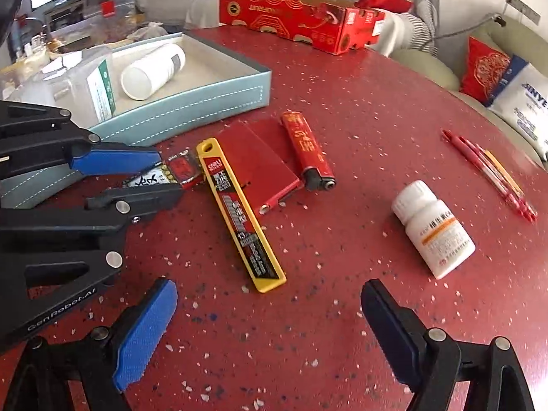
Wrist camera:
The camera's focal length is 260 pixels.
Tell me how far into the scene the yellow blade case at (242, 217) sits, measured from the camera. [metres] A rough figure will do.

0.13 m.

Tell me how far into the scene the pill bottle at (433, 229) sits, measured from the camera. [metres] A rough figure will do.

0.13 m.

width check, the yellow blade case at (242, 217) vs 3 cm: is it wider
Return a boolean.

False

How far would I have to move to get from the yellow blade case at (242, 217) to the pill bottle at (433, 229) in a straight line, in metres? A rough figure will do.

0.11 m.

